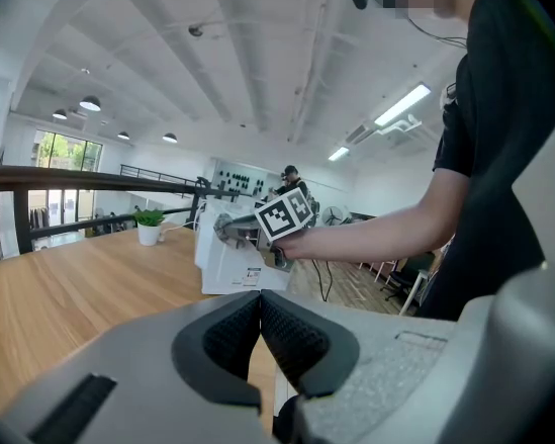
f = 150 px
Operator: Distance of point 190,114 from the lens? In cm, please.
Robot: About 414.5 cm
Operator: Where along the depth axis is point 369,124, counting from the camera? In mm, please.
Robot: About 2251 mm
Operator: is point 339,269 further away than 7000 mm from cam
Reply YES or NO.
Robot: NO
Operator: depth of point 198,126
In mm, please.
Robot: About 4594 mm
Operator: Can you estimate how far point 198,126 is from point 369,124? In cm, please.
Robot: About 539.9 cm
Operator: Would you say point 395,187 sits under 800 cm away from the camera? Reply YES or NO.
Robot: YES
